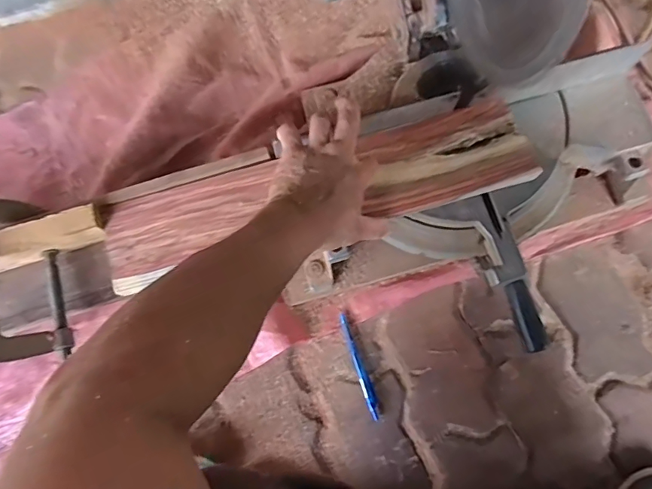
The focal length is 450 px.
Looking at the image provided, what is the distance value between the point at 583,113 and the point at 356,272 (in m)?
0.332

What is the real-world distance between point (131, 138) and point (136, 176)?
5.4cm

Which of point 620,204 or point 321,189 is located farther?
point 620,204

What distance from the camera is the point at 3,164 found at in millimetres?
665

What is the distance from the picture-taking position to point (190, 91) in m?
0.664

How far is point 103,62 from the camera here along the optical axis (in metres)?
0.707

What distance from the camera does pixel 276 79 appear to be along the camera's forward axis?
68.8 cm

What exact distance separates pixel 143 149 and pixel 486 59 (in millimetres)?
454

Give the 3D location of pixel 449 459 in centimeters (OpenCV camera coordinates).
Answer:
(15.5, 27.0, 56.8)

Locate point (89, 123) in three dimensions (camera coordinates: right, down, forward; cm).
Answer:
(-35.4, -18.2, 67.7)

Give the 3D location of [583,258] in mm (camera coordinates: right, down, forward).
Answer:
(359, 19, 632)

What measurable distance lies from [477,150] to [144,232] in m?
0.383

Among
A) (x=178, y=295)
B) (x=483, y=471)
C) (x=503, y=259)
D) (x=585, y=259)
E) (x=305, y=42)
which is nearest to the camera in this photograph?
(x=178, y=295)

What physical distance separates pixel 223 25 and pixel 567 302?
0.645m

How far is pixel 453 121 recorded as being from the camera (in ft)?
1.688

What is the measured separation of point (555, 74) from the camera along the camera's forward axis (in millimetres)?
540

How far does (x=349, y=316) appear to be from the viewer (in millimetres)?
605

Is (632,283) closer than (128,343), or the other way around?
(128,343)

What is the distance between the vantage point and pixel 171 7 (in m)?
0.727

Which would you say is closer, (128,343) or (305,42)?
(128,343)

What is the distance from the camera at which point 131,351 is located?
8.45 inches

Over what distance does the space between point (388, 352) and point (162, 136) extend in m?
0.436

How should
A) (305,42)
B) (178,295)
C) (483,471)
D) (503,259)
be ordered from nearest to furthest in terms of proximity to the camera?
1. (178,295)
2. (503,259)
3. (483,471)
4. (305,42)
